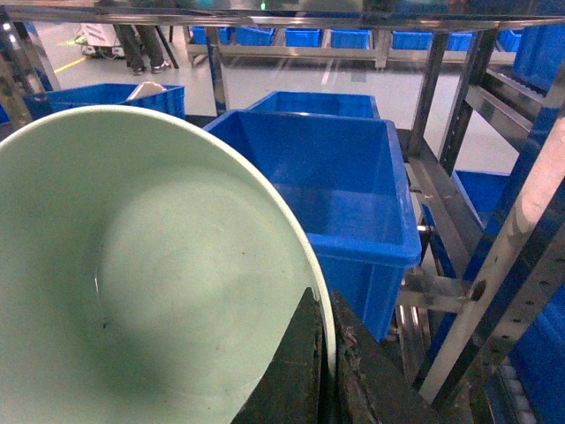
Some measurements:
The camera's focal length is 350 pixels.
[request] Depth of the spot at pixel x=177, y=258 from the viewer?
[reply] 13.0 centimeters
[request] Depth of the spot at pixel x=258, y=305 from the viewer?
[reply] 12.1 centimeters
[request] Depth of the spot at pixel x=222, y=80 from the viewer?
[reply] 113.2 centimeters
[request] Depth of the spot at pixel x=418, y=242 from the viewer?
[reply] 35.5 centimeters
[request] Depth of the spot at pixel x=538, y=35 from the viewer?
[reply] 93.7 centimeters
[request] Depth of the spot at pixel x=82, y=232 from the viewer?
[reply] 12.8 centimeters
